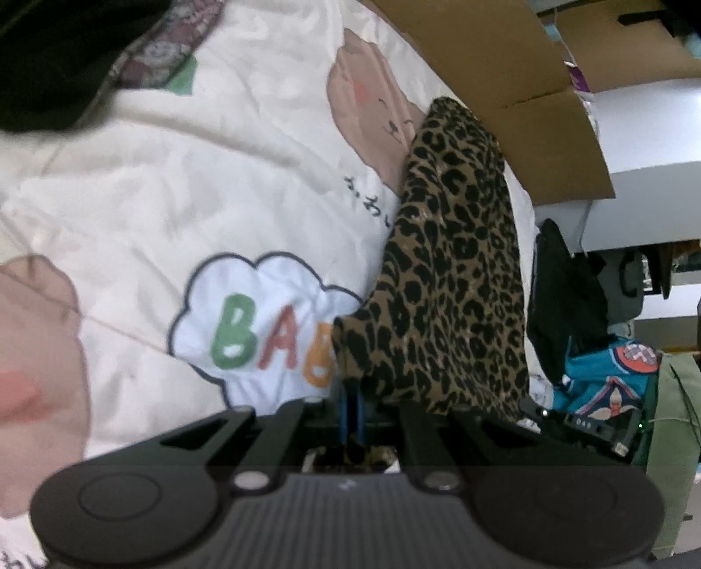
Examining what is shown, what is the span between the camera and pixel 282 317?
214mm

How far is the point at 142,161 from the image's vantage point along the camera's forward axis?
15.9 centimetres

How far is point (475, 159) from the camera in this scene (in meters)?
0.352

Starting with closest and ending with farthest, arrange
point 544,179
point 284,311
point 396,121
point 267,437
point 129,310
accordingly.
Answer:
point 267,437, point 129,310, point 284,311, point 396,121, point 544,179

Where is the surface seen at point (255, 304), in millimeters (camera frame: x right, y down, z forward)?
(-61, 0, 203)

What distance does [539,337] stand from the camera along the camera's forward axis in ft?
1.735

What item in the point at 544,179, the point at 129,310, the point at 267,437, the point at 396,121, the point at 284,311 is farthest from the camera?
the point at 544,179

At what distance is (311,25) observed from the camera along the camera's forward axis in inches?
9.58

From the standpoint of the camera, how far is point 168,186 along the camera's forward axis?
6.73 inches

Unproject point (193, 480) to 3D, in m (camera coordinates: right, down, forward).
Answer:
(-0.032, 0.036, 0.055)

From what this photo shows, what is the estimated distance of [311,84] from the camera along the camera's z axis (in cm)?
24.2

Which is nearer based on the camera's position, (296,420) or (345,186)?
(296,420)

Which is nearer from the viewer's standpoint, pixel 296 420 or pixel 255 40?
pixel 296 420

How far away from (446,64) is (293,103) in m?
0.366

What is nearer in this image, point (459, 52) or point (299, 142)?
point (299, 142)

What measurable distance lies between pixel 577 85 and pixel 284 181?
1.900 ft

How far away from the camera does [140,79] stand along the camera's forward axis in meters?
0.143

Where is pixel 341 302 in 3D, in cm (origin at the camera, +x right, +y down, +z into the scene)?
(-0.7, -0.2, 24.7)

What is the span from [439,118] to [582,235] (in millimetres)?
510

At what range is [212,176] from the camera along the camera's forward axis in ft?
0.620

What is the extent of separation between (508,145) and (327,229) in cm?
46.8

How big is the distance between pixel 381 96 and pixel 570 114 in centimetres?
35.5

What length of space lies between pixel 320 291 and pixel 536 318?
0.450m
